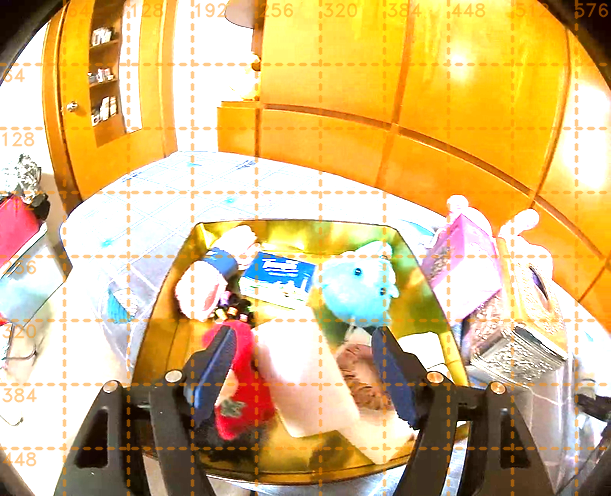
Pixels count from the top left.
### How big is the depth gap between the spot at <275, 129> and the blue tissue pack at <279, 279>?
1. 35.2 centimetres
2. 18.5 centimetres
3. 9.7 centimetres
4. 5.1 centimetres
1

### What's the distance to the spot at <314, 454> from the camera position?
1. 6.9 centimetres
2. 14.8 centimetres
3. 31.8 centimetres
2

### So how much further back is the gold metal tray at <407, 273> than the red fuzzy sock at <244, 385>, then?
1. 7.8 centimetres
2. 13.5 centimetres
2

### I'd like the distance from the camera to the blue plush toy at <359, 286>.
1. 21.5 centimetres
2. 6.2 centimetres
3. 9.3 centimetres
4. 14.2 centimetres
1

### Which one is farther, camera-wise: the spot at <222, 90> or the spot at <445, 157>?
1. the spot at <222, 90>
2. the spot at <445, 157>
1

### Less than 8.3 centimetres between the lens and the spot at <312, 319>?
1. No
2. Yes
1

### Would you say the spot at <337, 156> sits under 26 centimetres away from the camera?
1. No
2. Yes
1

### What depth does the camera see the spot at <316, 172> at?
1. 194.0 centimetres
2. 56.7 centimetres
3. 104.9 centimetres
2

